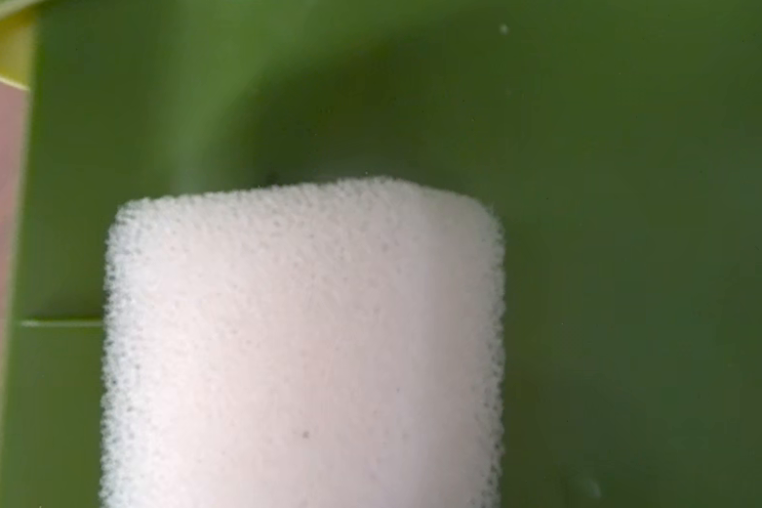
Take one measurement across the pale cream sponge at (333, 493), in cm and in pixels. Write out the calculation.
Actual span ≈ 7.4 cm
Endpoints: (101, 495), (495, 492)
Apparent span = sqrt((495 - 101)^2 + (495 - 492)^2) = 394 px
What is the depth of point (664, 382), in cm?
10.5
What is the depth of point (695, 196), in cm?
10.2
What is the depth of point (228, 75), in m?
0.132
